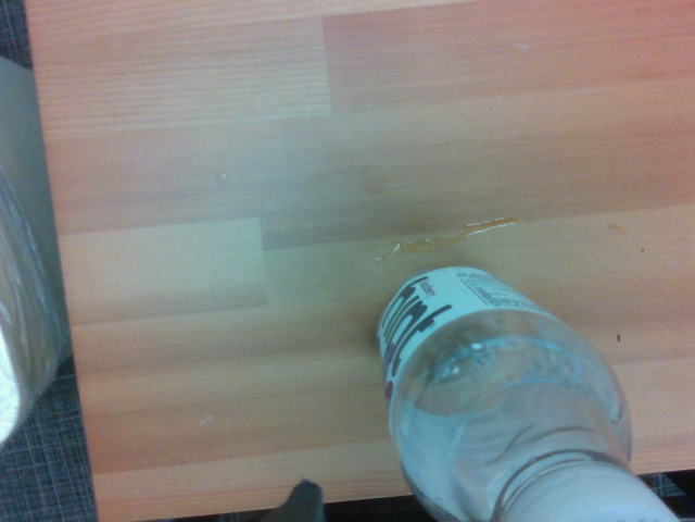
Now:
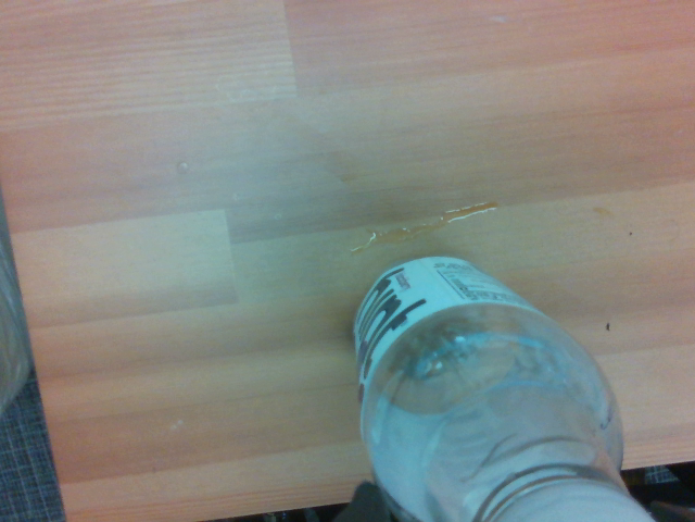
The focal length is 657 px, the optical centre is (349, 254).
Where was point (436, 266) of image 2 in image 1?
[458, 276]
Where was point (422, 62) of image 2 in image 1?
[448, 84]
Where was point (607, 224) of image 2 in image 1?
[620, 240]
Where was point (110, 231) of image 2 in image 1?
[151, 235]
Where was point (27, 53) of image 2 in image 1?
[80, 68]
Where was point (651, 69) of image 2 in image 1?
[664, 95]
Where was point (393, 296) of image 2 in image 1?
[419, 302]
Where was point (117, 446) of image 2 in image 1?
[151, 438]
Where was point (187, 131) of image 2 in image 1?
[226, 143]
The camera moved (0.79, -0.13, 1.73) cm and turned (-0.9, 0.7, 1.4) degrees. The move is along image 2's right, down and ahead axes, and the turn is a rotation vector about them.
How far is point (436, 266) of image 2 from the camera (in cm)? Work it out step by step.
Same point in image 1: (458, 276)
Lens distortion: small
With the camera's turn undone = (458, 276) rotated by (0.9, -0.7, -1.4) degrees = (450, 263)
Disparity in x = 450 - 436 = 14 px
Pixels from centre = 450 - 349 = 101 px
Depth = (focal length * move right - pixels from centre * move ahead) / disparity = (657 * 0.79 - 101 * 1.73) / 14 = (519.03 - 174.73) / 14 = 344.3 / 14 = 24.6 cm
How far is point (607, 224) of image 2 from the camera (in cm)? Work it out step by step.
Same point in image 1: (620, 240)
Lens distortion: small
With the camera's turn undone = (620, 240) rotated by (0.9, -0.7, -1.4) degrees = (610, 223)
Disparity in x = 610 - 607 = 3 px, too small to triangulate
Estimated depth ≈ 29.2 cm
